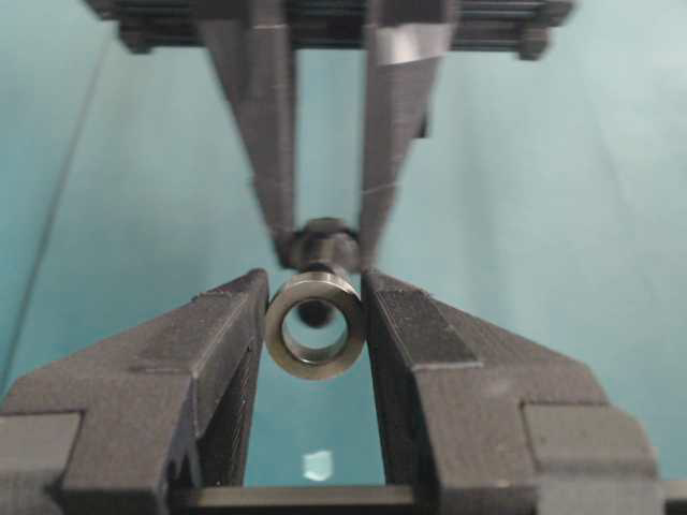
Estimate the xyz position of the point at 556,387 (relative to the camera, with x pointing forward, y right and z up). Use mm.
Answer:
(88, 29, -17)

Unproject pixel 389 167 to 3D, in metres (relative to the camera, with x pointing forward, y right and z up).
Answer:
(0.172, 0.014, 0.021)

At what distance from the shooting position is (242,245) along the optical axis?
13.38 inches

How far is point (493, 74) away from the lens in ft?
1.400

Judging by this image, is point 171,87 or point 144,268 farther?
point 171,87

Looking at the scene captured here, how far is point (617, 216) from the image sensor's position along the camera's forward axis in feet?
1.183

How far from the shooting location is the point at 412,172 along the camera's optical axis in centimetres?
37.4

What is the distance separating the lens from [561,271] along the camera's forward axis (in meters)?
0.338

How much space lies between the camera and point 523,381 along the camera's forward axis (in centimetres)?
9.0

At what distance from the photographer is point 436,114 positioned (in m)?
0.403

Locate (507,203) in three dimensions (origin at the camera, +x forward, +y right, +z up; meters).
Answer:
(0.363, 0.093, 0.027)

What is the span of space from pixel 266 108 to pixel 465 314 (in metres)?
0.074

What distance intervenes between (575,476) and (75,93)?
393mm

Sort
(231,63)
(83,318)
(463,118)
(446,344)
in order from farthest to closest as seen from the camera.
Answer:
(463,118) > (83,318) > (231,63) > (446,344)

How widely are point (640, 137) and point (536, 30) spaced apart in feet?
0.830

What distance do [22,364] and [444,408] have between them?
261mm

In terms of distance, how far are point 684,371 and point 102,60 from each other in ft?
1.199

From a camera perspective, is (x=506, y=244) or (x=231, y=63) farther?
(x=506, y=244)

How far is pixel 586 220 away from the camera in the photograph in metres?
0.358

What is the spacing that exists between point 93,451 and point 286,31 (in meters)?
0.118

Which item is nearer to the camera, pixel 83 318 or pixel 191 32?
pixel 191 32

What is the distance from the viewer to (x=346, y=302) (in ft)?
0.479

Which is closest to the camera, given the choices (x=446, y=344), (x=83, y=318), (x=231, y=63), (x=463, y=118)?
(x=446, y=344)
